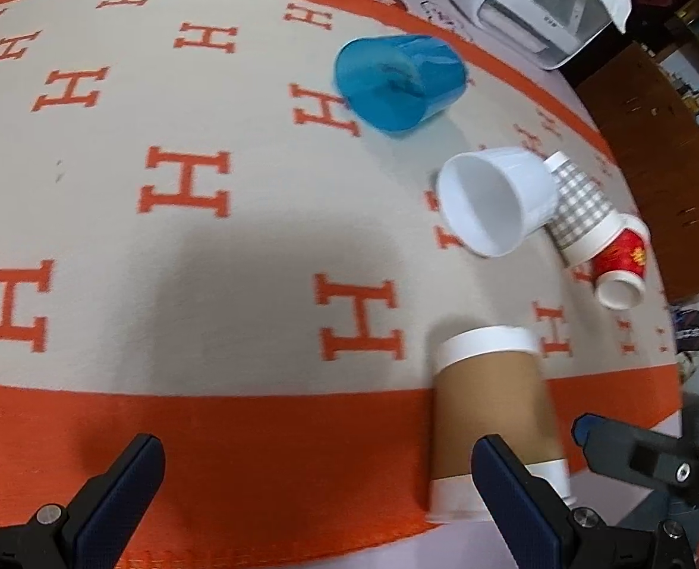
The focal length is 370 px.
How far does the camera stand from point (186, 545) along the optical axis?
0.109 m

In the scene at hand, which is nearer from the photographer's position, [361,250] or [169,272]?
[169,272]

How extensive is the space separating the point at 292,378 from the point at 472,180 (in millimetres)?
161

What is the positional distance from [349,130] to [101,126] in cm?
15.6

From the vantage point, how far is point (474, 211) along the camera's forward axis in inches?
8.92

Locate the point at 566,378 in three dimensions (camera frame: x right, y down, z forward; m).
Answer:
(0.173, 0.067, 0.245)

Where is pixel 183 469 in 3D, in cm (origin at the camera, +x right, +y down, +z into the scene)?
(-6.6, 7.3, 12.2)

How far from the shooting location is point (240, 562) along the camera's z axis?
0.115 m

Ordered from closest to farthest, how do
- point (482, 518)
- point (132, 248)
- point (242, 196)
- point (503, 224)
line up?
point (482, 518) → point (132, 248) → point (242, 196) → point (503, 224)

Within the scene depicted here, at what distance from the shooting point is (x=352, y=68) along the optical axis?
0.731ft

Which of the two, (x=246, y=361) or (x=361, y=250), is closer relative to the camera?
(x=246, y=361)

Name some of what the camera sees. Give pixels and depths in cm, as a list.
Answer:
- brown cup [491, 406]: 14.0 cm

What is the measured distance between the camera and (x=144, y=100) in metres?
0.176

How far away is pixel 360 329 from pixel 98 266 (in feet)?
0.423

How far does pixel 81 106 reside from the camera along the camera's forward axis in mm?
157

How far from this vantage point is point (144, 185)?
158mm

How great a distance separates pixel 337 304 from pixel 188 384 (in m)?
0.080

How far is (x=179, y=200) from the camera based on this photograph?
0.537 ft
